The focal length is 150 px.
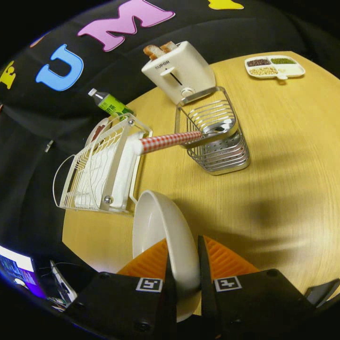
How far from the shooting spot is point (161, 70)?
273mm

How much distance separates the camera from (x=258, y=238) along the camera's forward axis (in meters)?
0.150

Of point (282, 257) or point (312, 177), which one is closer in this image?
point (282, 257)

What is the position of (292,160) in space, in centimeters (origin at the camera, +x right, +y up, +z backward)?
(16.9, 1.8, -16.6)

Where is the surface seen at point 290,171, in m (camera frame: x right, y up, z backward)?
(0.160, -0.001, -0.162)

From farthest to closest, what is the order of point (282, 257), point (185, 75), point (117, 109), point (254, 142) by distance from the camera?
1. point (117, 109)
2. point (185, 75)
3. point (254, 142)
4. point (282, 257)

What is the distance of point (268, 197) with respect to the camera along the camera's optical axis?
0.168 meters

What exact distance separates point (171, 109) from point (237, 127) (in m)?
0.319

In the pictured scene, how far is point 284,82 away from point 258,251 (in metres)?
0.405

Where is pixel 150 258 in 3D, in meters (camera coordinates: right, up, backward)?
(-0.017, -0.073, -0.096)

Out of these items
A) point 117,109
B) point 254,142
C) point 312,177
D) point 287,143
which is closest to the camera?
point 312,177

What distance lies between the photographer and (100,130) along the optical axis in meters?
0.686

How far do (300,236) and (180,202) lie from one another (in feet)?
0.624

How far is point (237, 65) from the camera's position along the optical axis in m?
0.364

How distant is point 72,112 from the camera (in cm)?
76.8

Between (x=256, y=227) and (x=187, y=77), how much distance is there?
13.94 inches

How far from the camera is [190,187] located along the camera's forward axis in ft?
0.824

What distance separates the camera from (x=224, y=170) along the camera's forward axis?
0.215m

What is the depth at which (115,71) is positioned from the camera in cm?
54.0

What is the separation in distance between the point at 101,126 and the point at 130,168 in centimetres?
50.9

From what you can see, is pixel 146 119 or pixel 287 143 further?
pixel 146 119

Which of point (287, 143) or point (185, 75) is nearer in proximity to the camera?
point (287, 143)

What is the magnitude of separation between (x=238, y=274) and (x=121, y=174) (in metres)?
0.365
